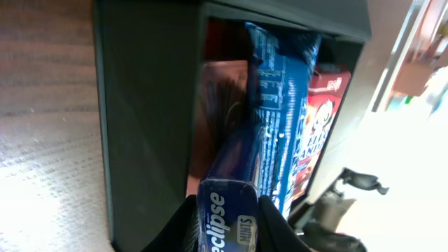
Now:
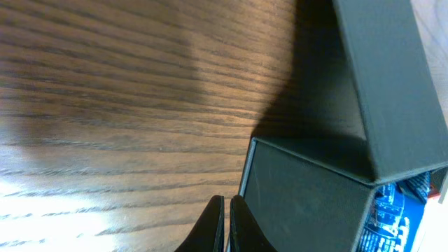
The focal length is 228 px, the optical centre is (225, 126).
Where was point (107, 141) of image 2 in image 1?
out of view
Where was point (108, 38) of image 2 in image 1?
out of view
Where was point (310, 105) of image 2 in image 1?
out of view
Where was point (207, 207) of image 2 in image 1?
on the gripper
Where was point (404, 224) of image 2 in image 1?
[301, 96]
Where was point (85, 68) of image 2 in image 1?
out of view
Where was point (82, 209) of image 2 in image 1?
out of view
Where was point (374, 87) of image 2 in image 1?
out of view
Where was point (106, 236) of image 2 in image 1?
out of view
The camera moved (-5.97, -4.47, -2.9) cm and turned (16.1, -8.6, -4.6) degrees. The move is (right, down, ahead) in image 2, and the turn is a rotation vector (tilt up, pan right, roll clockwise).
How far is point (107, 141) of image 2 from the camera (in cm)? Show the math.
Same point in image 1: out of view, so can't triangulate
Estimated depth: about 10.7 cm
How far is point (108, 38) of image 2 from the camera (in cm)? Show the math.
Same point in image 1: out of view, so can't triangulate
Estimated depth: about 9.8 cm
